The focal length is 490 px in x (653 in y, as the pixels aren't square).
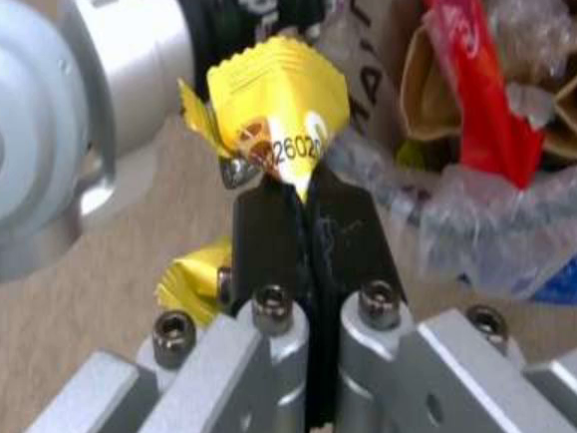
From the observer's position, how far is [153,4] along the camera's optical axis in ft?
0.881

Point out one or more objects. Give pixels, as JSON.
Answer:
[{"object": "small yellow wrapper", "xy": [278, 110]}, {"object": "brown paper bag", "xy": [428, 91]}]

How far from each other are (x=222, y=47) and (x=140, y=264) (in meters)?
0.591

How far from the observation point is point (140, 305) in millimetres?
788

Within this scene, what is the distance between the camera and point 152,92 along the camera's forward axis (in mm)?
266

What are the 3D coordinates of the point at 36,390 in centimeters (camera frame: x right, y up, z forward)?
(-44.3, -22.9, 82.8)

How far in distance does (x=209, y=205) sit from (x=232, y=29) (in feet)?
1.696

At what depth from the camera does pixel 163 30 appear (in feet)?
0.875

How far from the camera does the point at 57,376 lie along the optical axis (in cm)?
81.9

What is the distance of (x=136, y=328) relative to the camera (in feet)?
2.540

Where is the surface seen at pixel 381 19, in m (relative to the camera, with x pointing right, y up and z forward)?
(0.072, 0.117, 0.384)

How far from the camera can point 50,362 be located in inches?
32.93

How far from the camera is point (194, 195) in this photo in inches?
31.84
